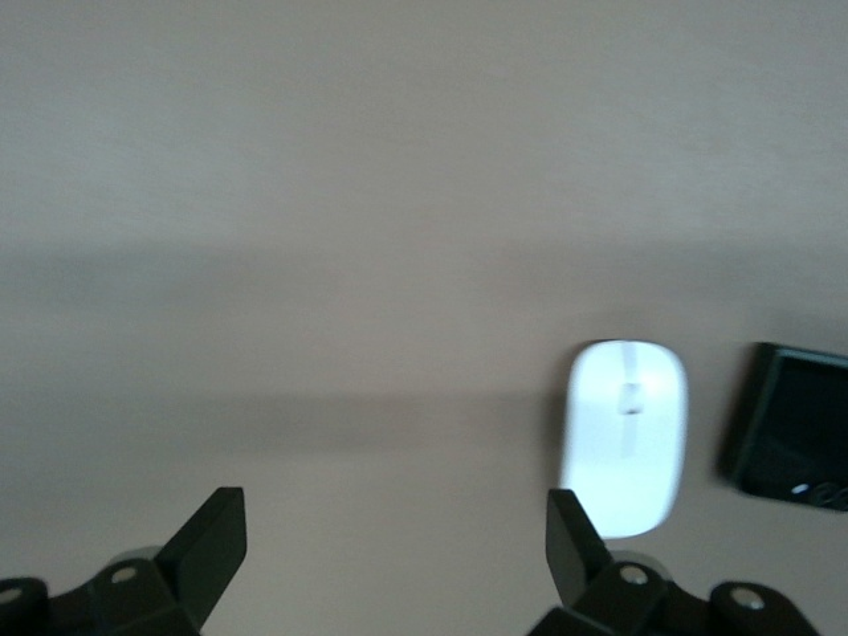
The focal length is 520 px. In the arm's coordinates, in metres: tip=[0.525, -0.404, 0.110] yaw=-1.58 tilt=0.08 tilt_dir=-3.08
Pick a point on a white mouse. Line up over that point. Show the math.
White mouse: at (626, 407)
Going straight down, the gripper lands at: (407, 402)
Offset right in the picture: about 0.111 m
Offset up in the picture: about 0.002 m
Picture right, in the arm's axes = (cos(yaw), sin(yaw)) = (cos(-1.58), sin(-1.58)) = (-0.009, -1.000)
Picture up, in the arm's axes = (-sin(yaw), cos(yaw)) = (1.000, -0.009)
Move = offset right * picture right + offset up * picture up = 0.111 * (-0.009, -1.000) + 0.002 * (1.000, -0.009) = (0.001, -0.111) m
New position = tip + move = (0.525, -0.404) + (0.001, -0.111) = (0.526, -0.515) m
Length of the move = sqrt(0.001^2 + (-0.111)^2) = 0.111 m
Lined up already (within 0.02 m)? 0.111 >= 0.02, so no
